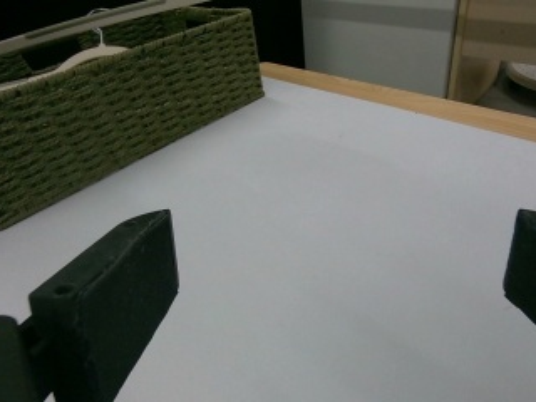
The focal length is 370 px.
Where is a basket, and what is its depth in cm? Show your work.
Position in the image: (47, 134)
Opposite edges: (83, 65), (132, 161)
Apparent size = √((132 - 83)² + (161 - 65)²) = 108 px
True size ≈ 11.3 cm
Depth = focal length × true size / apparent size = 370 × 11.3 / 108 = 38.7 cm
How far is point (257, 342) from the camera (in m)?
0.240
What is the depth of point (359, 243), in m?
0.299
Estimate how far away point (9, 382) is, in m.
0.048
